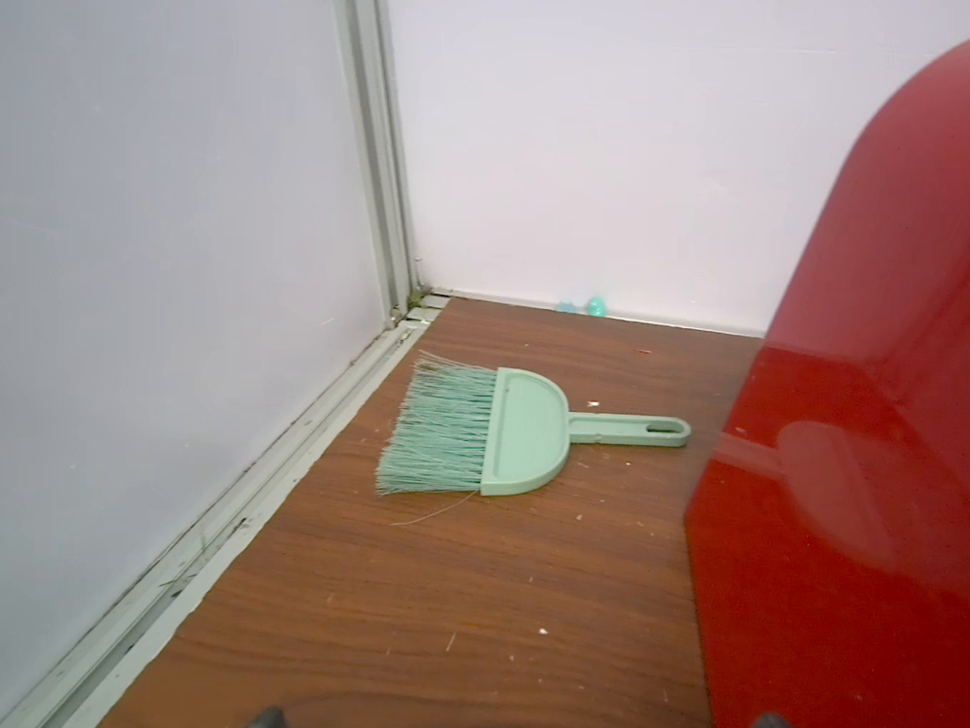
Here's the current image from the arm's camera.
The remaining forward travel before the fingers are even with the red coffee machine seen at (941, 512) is 2.5 centimeters.
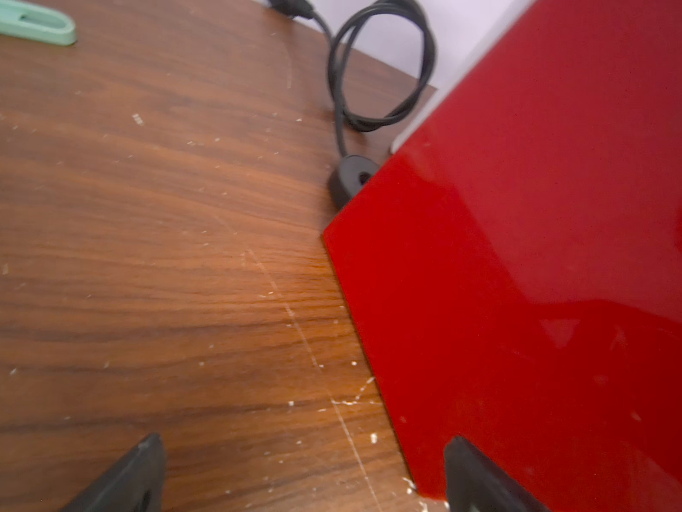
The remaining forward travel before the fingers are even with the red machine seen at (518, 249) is 5.0 centimeters.
